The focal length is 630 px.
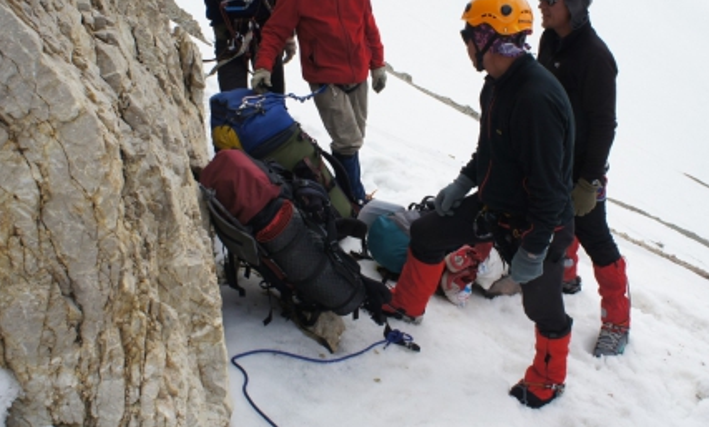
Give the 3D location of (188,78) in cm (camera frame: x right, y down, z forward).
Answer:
(-101, -82, 382)

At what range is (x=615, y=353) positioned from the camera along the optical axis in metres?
3.90

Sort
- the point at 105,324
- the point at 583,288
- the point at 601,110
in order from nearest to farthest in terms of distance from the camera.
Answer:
the point at 105,324 < the point at 601,110 < the point at 583,288

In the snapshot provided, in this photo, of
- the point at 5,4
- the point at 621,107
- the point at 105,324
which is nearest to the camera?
the point at 5,4

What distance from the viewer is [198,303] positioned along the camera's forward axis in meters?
2.47

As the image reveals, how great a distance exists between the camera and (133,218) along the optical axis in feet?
7.07

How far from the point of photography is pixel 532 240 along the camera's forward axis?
3.02m

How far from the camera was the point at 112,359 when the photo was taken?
2042 millimetres

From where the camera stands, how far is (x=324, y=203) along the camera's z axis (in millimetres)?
3437

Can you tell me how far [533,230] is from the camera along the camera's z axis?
3.02m

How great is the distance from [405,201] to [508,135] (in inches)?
91.0

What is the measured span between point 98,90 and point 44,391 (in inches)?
37.0

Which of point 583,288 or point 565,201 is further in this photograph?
point 583,288

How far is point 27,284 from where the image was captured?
1.86 metres

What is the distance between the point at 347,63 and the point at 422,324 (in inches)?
71.6

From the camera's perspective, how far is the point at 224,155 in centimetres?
322

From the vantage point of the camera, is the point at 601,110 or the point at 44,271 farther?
the point at 601,110

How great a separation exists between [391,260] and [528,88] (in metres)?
1.71

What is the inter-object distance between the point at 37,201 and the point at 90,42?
701 mm

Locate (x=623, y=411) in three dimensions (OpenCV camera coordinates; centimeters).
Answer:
(147, 107, 347)

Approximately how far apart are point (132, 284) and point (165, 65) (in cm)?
157

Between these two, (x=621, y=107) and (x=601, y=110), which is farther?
(x=621, y=107)

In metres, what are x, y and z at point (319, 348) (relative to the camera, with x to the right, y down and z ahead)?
(-0.19, 0.73, 3.46)
